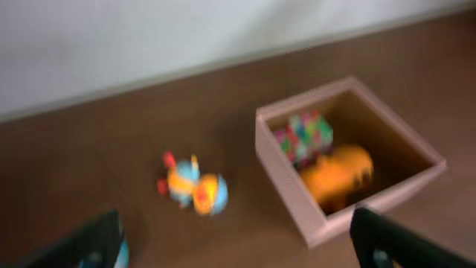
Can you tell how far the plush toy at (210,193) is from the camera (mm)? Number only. 359
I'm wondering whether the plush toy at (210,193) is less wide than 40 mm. no
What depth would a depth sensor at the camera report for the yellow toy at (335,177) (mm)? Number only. 347
